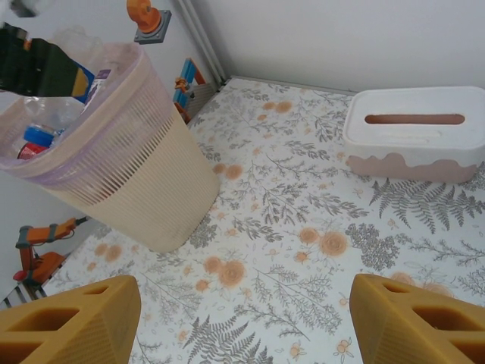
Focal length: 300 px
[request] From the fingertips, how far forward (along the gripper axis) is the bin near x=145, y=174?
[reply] Roughly 29.8 cm ahead of the tips.
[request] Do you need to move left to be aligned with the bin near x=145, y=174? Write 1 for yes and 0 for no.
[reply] 1
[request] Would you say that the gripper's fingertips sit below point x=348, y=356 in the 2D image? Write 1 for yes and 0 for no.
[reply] 0.
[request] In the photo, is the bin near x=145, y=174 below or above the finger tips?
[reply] The bin near x=145, y=174 appears above the finger tips in the photo.
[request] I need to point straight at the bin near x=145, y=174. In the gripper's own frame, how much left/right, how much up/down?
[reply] Move the gripper 13.4 cm left and 9.9 cm down.
